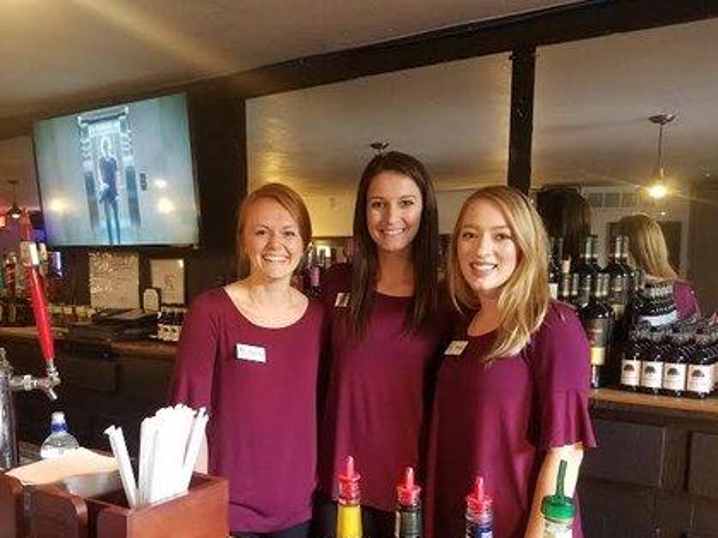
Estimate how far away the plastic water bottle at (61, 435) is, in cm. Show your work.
Opposite edges: (56, 411), (56, 456)
Physical span ~ 8.7 cm
Span in pixels = 456 - 411 = 45 px
Focal length ~ 700 px
Depth = focal length * physical span / span in pixels = 700 * 8.7 / 45 = 135.3 cm
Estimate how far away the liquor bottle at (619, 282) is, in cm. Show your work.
Opposite edges: (611, 236), (622, 316)
Physical span ~ 28.3 cm
Span in pixels = sqrt((622 - 611)**2 + (316 - 236)**2) = 81 px
Depth = focal length * physical span / span in pixels = 700 * 28.3 / 81 = 244.6 cm
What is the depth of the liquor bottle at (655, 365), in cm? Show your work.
Opposite edges: (656, 330), (649, 393)
Physical span ~ 19.5 cm
Span in pixels = sqrt((656 - 649)**2 + (393 - 330)**2) = 63 px
Depth = focal length * physical span / span in pixels = 700 * 19.5 / 63 = 216.7 cm
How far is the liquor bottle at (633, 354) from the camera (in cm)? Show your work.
Opposite edges: (635, 326), (628, 389)
Physical span ~ 20.2 cm
Span in pixels = sqrt((635 - 628)**2 + (389 - 326)**2) = 63 px
Depth = focal length * physical span / span in pixels = 700 * 20.2 / 63 = 224.4 cm
